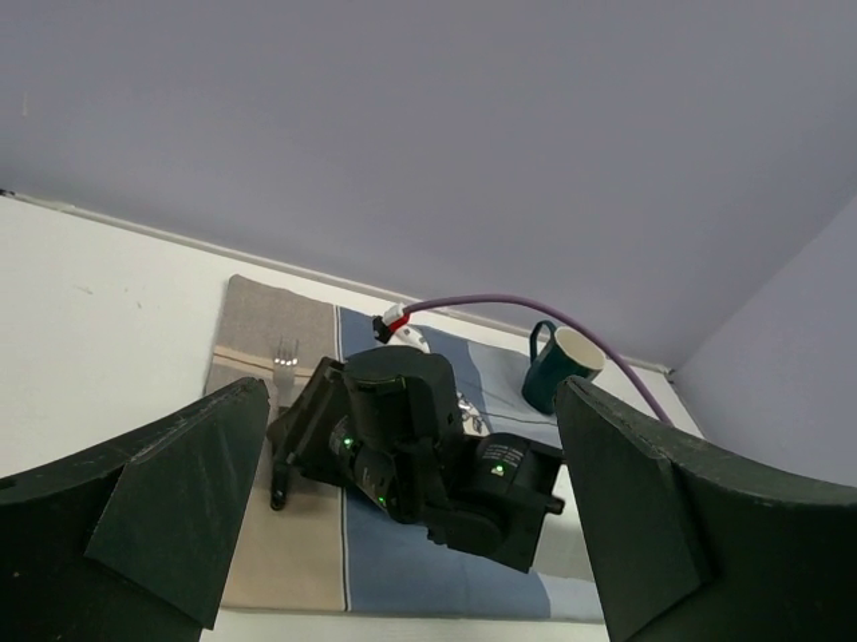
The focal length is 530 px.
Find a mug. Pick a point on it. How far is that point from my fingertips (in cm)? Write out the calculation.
Where the fingertips would meet: pixel (411, 385), depth ≈ 14.9 cm
Mug: pixel (569, 355), depth ≈ 70.2 cm
Ahead = object depth − fingertip depth = 70.2 − 14.9 = 55.3 cm
Right of the fingertips ≈ 19.0 cm
Down from the fingertips ≈ 1.9 cm
Straight-line distance = √(ahead² + right² + down²) = √(55.3² + 19.0² + 1.9²) = 58.5 cm
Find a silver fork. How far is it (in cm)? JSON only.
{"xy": [287, 348], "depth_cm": 62.3}
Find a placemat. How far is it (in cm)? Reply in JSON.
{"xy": [328, 554], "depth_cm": 45.9}
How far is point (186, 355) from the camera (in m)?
0.55
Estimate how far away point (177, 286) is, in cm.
62.3
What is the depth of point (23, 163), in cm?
61.5
